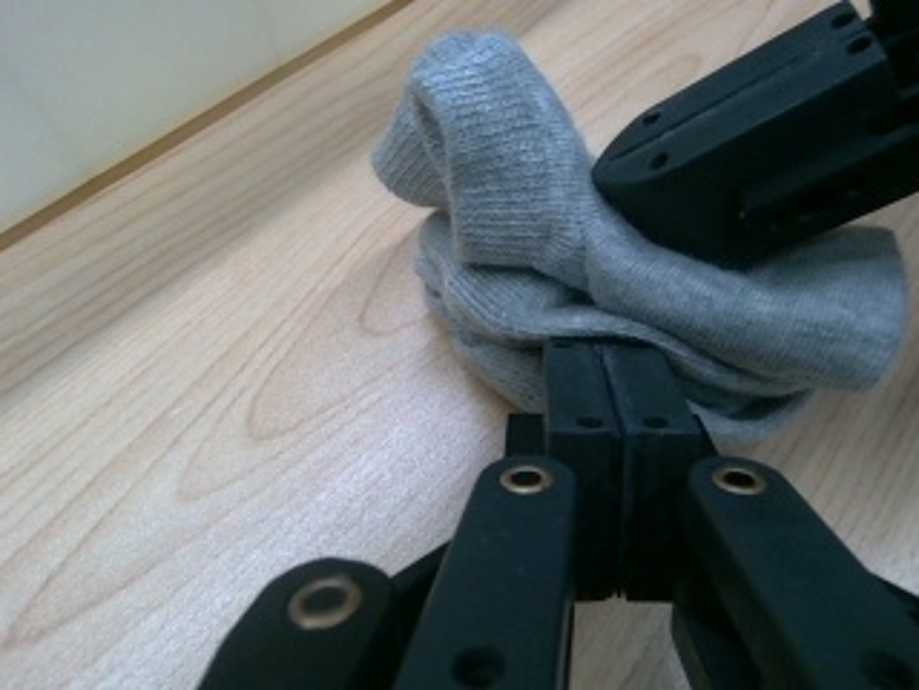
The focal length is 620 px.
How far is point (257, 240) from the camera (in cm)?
14.3
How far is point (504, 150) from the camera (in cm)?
8.7
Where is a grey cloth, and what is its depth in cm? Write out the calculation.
Pixel: (541, 268)
Edges: (377, 152), (832, 386)
Size in the image = √((832 - 377)² + (386 - 152)²) = 512 px
Physical size ≈ 7.8 cm
Distance = focal length · physical size / size in the image = 620 · 7.8 / 512 = 9.4 cm
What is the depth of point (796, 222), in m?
0.082
